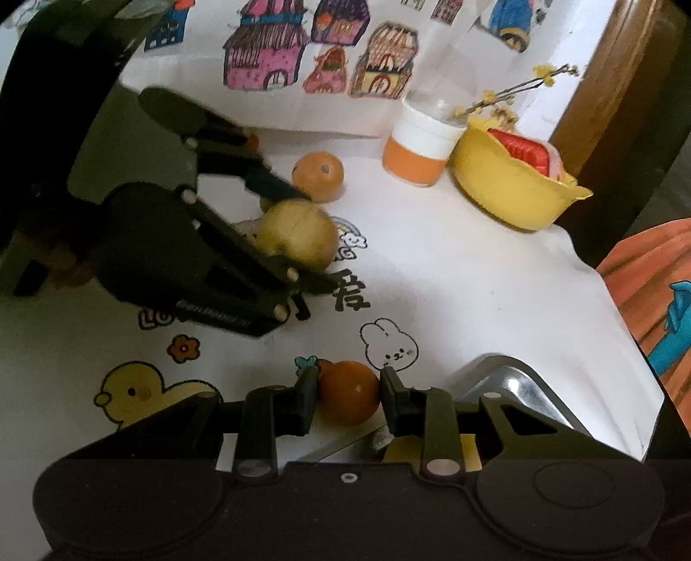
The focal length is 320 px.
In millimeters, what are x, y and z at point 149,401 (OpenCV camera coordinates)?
(-101, 53, 136)

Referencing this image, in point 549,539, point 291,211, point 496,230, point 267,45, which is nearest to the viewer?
point 549,539

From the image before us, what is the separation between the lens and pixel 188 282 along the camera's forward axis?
9.9 cm

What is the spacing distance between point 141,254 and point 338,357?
0.130 meters

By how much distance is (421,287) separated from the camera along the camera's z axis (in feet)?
0.841

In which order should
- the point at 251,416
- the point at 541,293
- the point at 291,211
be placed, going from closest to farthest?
the point at 251,416, the point at 291,211, the point at 541,293

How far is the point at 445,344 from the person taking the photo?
0.223 m

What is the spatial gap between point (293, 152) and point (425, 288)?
21.6cm

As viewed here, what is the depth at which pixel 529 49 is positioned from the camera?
1.080 ft

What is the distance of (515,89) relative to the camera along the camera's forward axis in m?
0.285

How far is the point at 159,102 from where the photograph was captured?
122 mm

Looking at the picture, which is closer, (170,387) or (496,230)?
(170,387)

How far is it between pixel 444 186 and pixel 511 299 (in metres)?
0.197

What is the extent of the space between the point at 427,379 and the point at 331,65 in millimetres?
300

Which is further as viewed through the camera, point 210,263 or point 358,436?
point 358,436

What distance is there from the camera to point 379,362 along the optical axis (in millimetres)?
197

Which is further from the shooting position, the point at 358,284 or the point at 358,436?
the point at 358,284

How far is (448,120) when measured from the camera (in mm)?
313

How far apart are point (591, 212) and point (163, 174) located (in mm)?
772

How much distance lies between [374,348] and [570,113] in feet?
1.672

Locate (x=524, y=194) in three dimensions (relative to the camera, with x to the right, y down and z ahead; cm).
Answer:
(20.8, -12.1, 32.8)

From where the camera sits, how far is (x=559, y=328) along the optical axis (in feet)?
0.927

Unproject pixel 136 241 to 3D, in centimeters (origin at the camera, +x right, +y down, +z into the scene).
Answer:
(-6.9, -1.8, 8.7)
